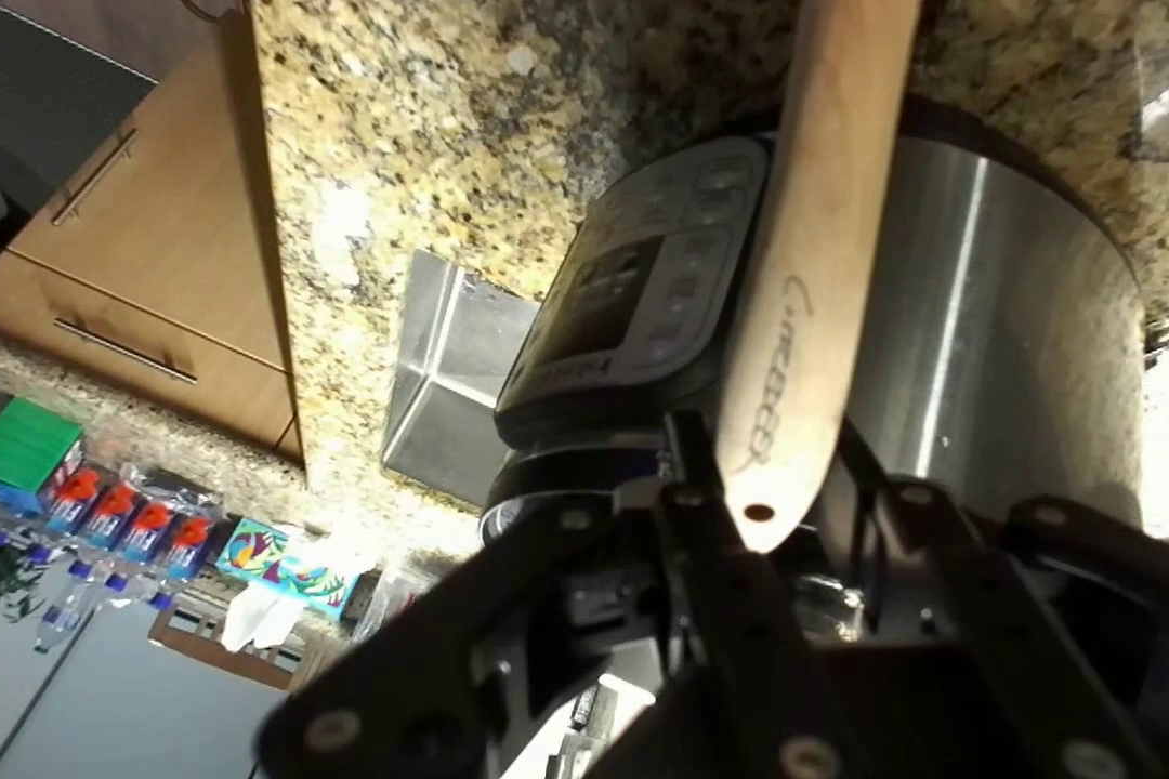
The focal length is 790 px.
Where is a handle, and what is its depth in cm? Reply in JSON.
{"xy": [126, 139], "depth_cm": 126.3}
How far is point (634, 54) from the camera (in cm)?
33.1
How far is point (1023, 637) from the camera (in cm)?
8.7
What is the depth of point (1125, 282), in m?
0.29
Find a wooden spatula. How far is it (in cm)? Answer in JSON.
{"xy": [795, 342], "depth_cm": 14.7}
